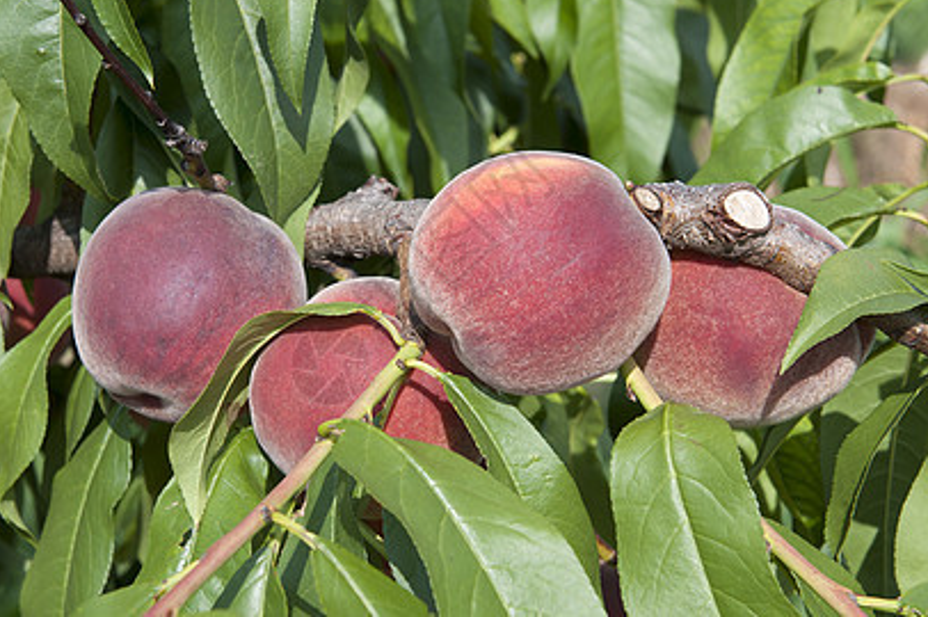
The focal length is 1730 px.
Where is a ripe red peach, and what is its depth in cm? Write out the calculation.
Position in the image: (538, 270)
Edges: (412, 238), (664, 305)
Apparent size = √((664 − 412)² + (305 − 238)²) = 261 px
Real size ≈ 7.0 cm
Depth = focal length × real size ÷ apparent size = 1730 × 7.0 ÷ 261 = 46.4 cm
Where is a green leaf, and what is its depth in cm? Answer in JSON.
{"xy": [44, 65], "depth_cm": 52.7}
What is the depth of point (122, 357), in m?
0.506
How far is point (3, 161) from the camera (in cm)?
58.3
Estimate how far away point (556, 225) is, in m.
0.464
